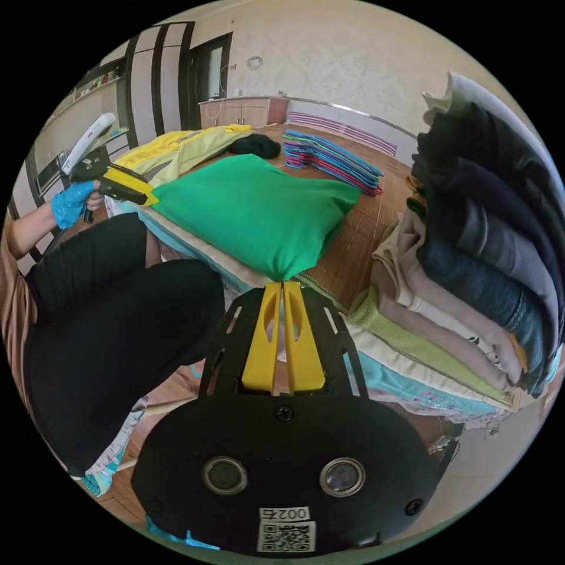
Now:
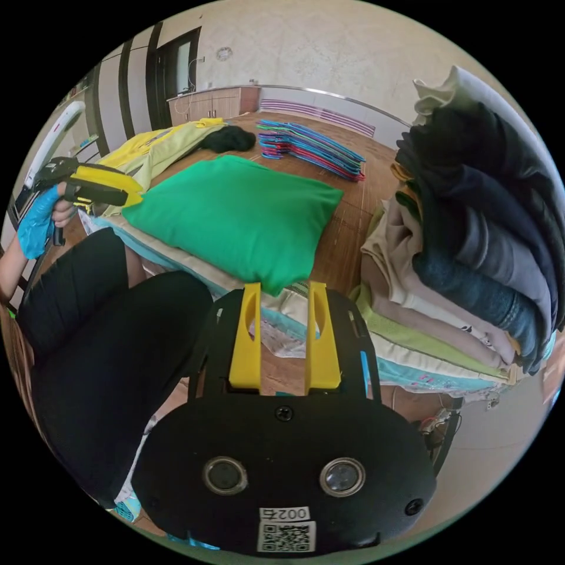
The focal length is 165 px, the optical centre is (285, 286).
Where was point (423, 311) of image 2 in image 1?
[430, 316]
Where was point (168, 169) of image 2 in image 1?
[196, 166]
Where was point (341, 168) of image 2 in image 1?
[360, 181]
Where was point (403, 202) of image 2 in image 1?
[413, 208]
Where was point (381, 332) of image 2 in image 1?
[385, 337]
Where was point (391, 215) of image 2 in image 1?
[404, 225]
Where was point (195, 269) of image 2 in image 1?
[211, 256]
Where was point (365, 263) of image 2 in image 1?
[375, 268]
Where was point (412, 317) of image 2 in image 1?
[419, 323]
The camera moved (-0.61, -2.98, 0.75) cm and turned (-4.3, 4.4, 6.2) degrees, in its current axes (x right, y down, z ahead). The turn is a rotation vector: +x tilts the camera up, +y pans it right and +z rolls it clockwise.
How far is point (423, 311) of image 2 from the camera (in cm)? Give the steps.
Same point in image 1: (430, 316)
Lens distortion: too large to triangulate
Depth ≈ 19.2 cm
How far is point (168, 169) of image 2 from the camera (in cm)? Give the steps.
Same point in image 1: (196, 166)
Lens distortion: too large to triangulate
Depth ≈ 42.2 cm
